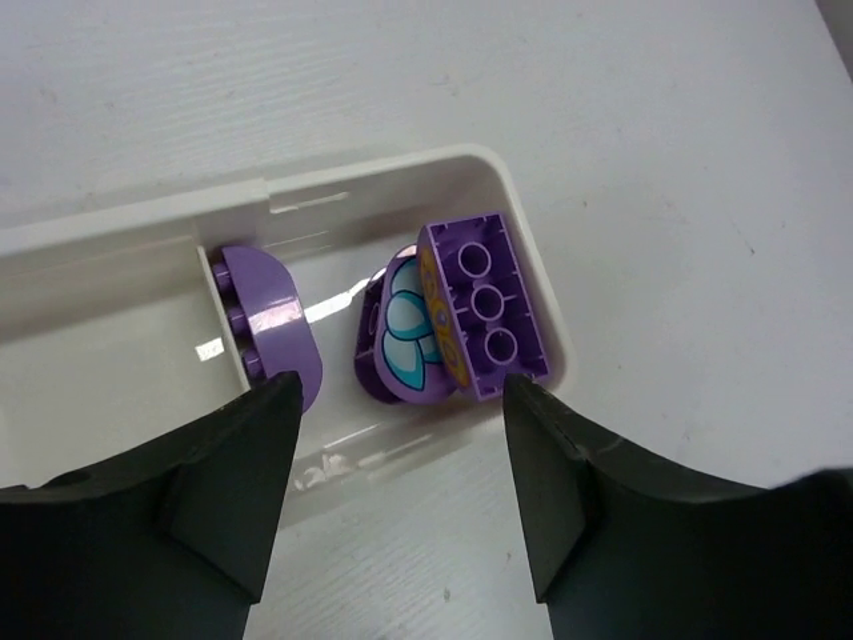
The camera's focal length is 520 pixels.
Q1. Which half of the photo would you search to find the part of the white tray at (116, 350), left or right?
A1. left

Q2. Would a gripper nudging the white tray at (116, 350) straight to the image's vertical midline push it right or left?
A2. right

